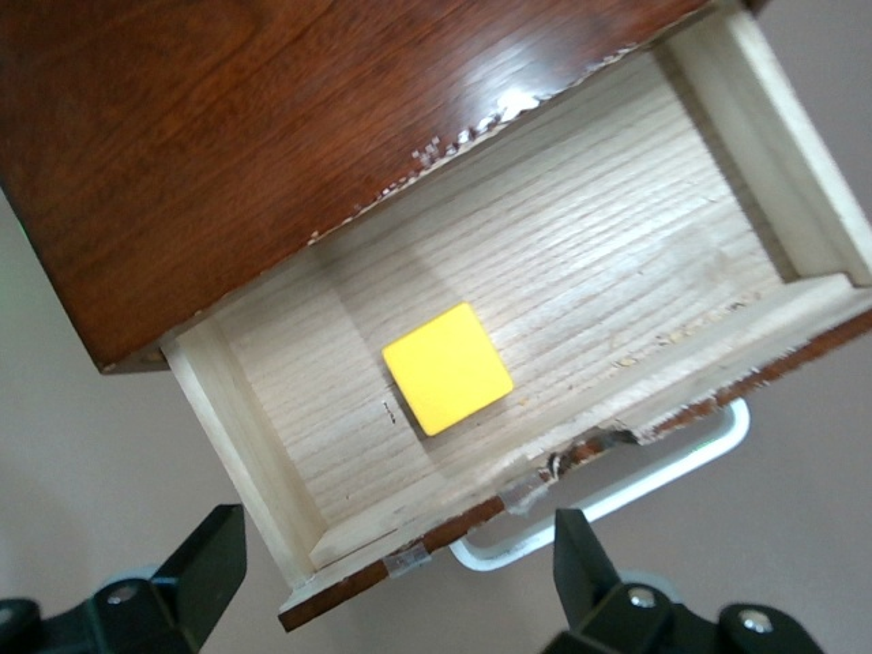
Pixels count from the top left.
If a horizontal line swept down the image from its top edge, which would it touch first, the handle or the yellow block at (446,367)? the yellow block
If I add a logo on one half, which half makes it overlap the part of the drawer at (651,235), left or right? right
If you crop this photo from the bottom edge upward, is the yellow block at (446,367) the last of the two to be cut away, compared with the handle? yes
